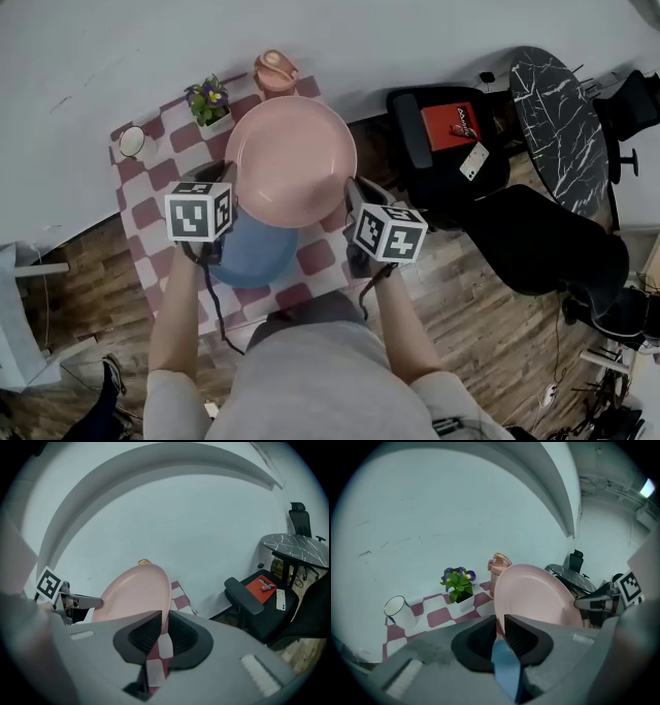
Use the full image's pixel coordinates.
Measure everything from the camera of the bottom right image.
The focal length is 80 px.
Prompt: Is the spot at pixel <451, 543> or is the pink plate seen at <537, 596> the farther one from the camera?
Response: The spot at pixel <451, 543>.

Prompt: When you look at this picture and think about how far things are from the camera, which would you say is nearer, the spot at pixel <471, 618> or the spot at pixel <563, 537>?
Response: The spot at pixel <471, 618>.

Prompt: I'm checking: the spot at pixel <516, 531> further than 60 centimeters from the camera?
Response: No.

